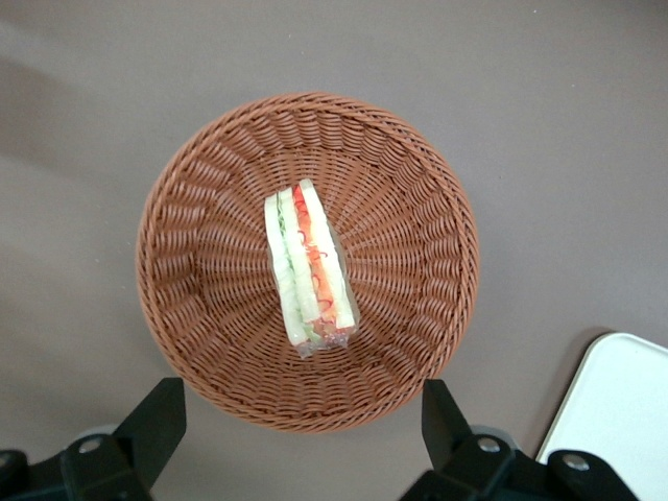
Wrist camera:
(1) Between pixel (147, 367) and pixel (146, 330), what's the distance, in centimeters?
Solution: 3.9
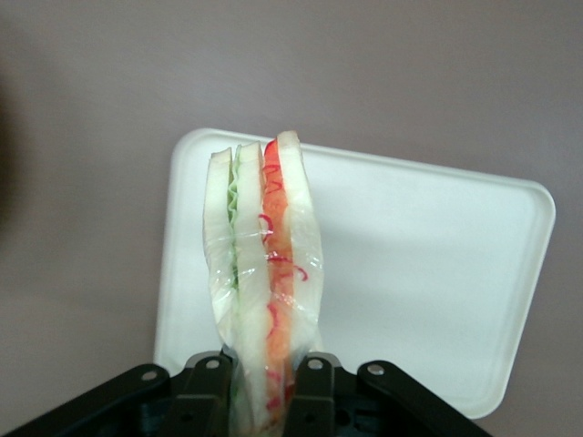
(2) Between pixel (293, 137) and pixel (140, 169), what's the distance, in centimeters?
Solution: 20.8
